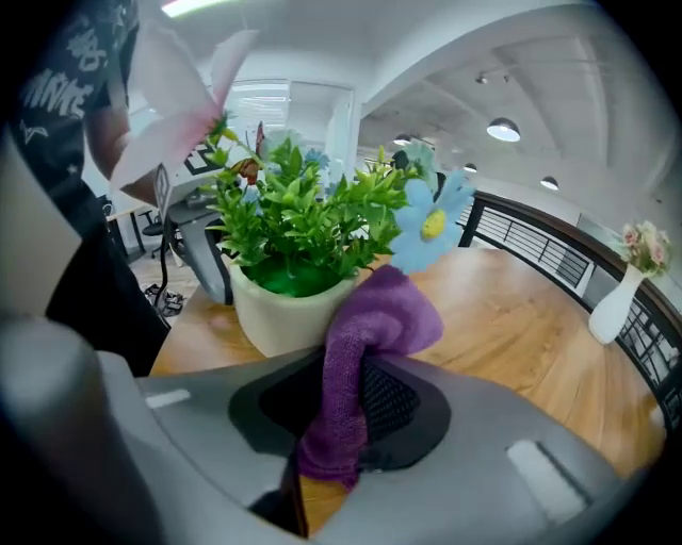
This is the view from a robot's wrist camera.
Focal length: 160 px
Along the camera's viewing axis, the purple cloth seen at (354, 363) is 2.7 inches out.
The range from the camera to the surface at (234, 340) is 5.4 inches.
In camera coordinates, the surface at (275, 126) has a depth of 68.6 inches.
